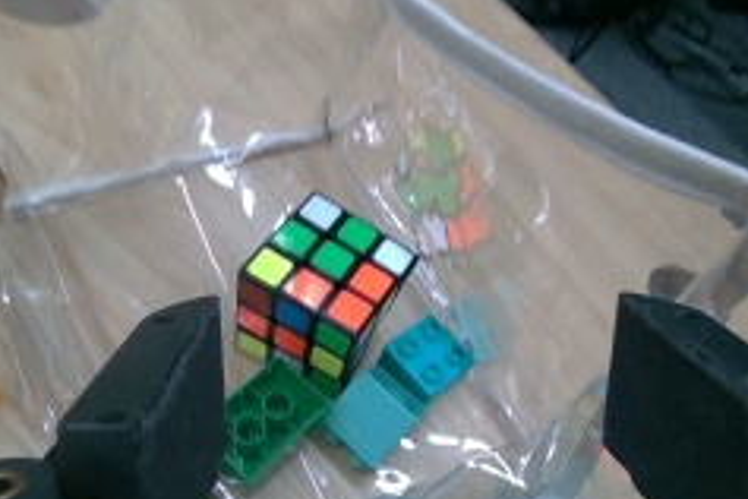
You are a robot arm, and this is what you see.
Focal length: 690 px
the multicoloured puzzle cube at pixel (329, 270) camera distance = 282 mm
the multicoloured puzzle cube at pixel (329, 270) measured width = 56 mm
